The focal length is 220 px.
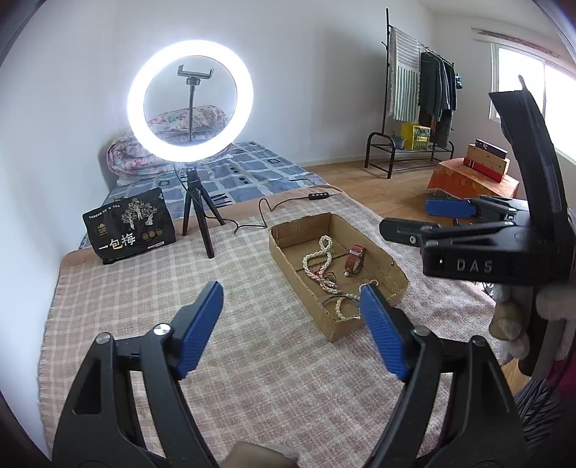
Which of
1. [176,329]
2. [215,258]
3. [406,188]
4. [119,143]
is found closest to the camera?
[176,329]

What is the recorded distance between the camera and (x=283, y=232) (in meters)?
0.48

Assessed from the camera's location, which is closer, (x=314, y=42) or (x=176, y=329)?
(x=176, y=329)

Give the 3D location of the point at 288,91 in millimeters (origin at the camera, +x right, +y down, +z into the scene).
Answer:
(-3, -1103, 1568)

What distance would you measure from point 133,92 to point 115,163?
2.675ft

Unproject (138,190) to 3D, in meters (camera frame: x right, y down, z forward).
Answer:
(-0.710, -0.175, 0.863)

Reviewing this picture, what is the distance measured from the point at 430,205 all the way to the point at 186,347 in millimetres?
236

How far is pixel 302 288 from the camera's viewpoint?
343 mm

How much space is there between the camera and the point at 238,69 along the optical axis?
1.130ft

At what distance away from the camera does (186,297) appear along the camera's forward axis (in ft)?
1.23

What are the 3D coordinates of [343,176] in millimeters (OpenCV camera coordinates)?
(462, -432, 1814)

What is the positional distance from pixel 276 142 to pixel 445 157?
245.5 cm

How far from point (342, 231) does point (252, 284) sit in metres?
0.23

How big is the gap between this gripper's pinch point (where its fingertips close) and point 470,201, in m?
0.18

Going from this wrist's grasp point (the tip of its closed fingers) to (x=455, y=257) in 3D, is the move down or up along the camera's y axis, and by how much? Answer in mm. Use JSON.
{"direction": "up", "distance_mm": 20}

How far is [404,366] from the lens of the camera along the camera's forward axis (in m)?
0.06

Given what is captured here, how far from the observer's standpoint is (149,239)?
1.554 ft

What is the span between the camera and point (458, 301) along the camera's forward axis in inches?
13.23

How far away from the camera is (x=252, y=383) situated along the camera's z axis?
0.25 m

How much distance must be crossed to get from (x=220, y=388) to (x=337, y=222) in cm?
41.1

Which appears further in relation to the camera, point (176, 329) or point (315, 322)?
point (315, 322)

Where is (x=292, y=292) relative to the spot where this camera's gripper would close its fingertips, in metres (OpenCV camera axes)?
(0.006, 0.084, 0.265)

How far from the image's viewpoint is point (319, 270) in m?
0.43

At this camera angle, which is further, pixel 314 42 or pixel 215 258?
pixel 314 42

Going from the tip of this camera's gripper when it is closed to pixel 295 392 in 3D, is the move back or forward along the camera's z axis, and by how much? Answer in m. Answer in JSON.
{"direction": "forward", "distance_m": 0.107}

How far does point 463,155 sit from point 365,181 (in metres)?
1.81

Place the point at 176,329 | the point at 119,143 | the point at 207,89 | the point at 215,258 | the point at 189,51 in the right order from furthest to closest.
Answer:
1. the point at 207,89
2. the point at 119,143
3. the point at 215,258
4. the point at 189,51
5. the point at 176,329
